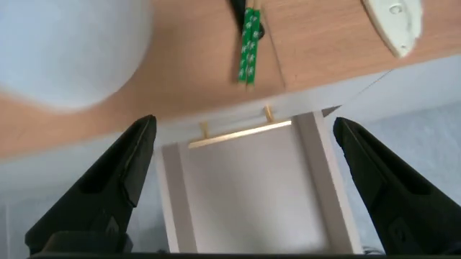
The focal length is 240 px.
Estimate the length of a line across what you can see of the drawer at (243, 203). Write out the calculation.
Physical span ≈ 35.1 cm
Endpoints: (165, 221), (341, 181)
Apparent span = √((341 − 165)² + (221 − 181)²) = 180 px
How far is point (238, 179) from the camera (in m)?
0.601
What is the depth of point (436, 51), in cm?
21.2
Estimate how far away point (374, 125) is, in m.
0.932
